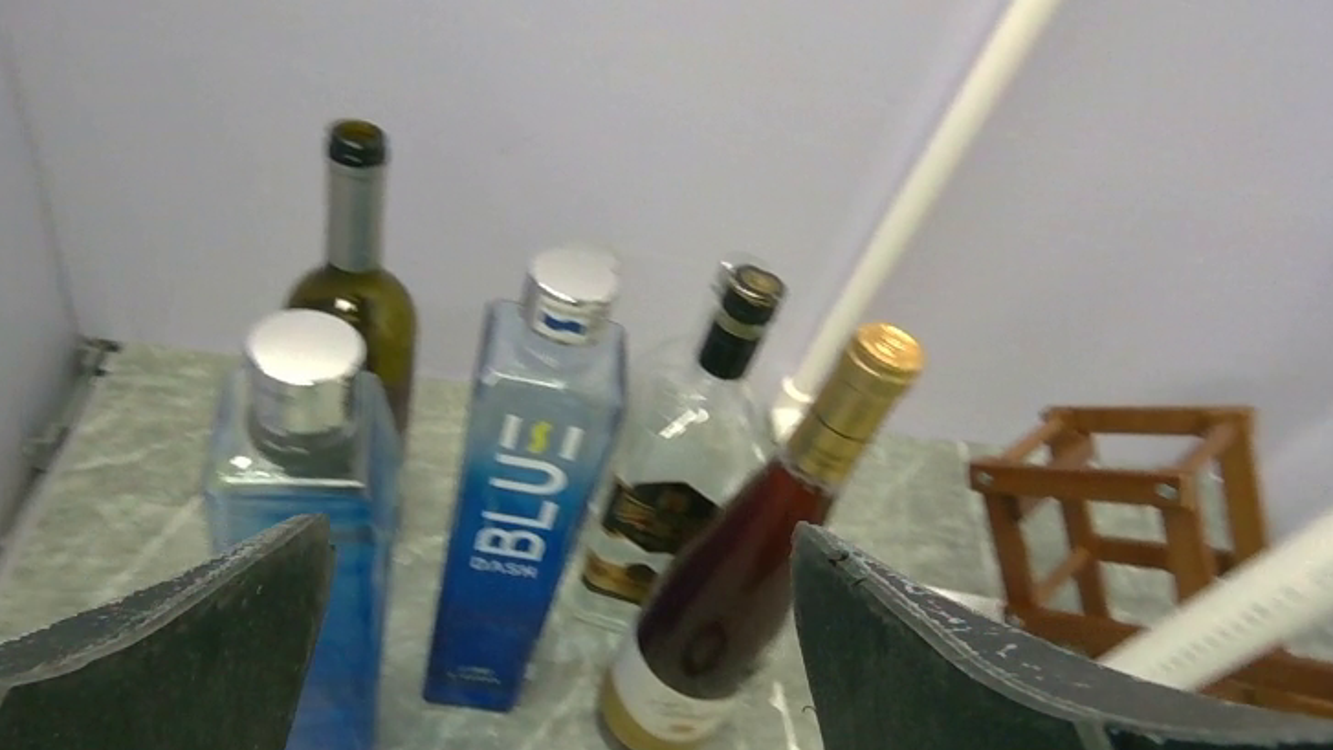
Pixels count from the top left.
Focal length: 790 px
Set the gripper width for the gold cap located at 877,367: how wide is it (inches)? -> 1.0
What's the z-distance of the gold cap located at 877,367 from the camera (inches)? -> 11.4
How far does the camera sit from the green bottle located at 349,288 (inches)? -> 16.2
What depth would a depth sensor at the camera report for the blue bottle located at 305,441 (inches)? -> 9.8
